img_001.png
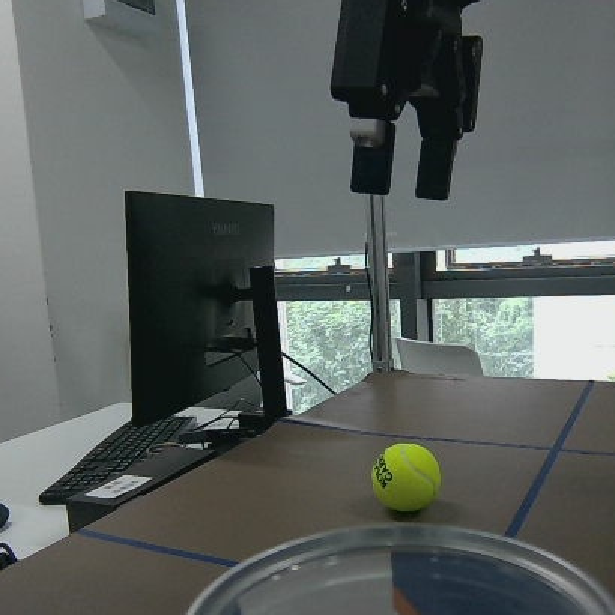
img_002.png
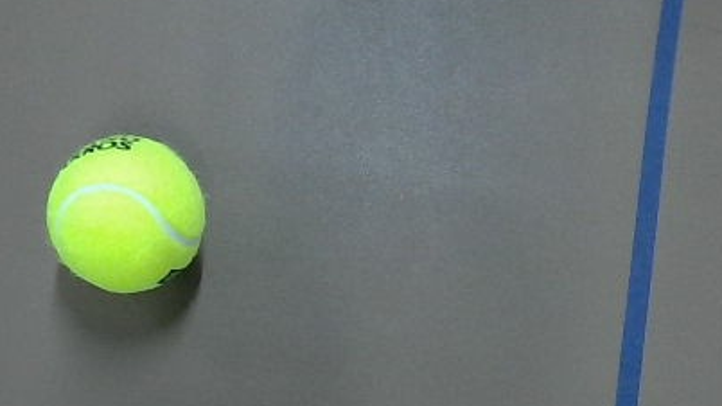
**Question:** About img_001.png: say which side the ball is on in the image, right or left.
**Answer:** right

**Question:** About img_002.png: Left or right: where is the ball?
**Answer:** left

